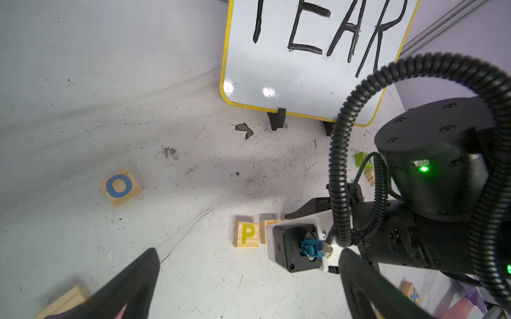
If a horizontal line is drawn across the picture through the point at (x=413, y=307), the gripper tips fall above it.
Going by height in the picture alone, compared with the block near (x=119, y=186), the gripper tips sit lower.
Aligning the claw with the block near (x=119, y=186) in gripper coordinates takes 0.144 metres to the left and 0.028 metres down.
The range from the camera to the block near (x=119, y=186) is 0.197 metres.
